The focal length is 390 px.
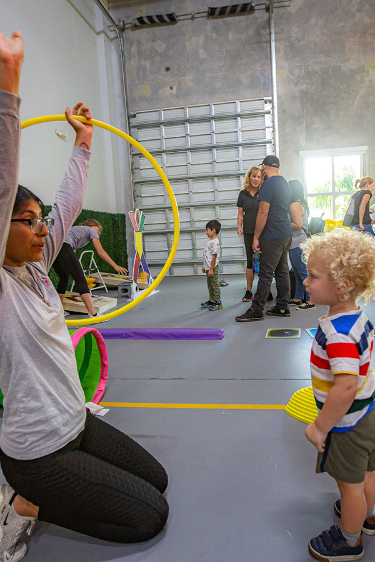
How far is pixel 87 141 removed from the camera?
179 centimetres

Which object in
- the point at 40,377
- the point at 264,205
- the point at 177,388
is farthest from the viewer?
the point at 264,205

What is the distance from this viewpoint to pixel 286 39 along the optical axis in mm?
9680

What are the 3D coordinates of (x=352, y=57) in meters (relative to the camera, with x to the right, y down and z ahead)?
(4.00, -5.43, 9.49)

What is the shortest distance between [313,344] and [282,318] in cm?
356

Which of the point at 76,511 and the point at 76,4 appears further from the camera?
the point at 76,4

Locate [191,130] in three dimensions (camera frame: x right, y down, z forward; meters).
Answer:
(0.11, -3.94, 10.20)

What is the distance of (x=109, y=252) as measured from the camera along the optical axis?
10.0 m

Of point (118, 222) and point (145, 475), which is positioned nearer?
point (145, 475)

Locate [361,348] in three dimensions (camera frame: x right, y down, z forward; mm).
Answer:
(536, 207, 1203)

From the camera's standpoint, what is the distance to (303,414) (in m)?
2.32

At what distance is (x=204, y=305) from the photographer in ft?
19.0

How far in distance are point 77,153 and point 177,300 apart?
16.3ft

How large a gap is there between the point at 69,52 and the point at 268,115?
16.0ft

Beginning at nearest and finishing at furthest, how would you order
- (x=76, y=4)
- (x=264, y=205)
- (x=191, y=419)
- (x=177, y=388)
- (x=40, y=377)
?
(x=40, y=377) < (x=191, y=419) < (x=177, y=388) < (x=264, y=205) < (x=76, y=4)

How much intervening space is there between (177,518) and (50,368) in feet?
2.69

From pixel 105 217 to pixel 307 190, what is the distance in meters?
5.17

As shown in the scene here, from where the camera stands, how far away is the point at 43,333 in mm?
1361

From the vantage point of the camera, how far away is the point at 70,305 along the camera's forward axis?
5.80 m

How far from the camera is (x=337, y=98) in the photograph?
958 cm

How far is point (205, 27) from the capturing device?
32.8 feet

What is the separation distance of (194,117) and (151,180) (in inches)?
76.8

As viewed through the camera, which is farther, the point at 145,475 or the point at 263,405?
the point at 263,405
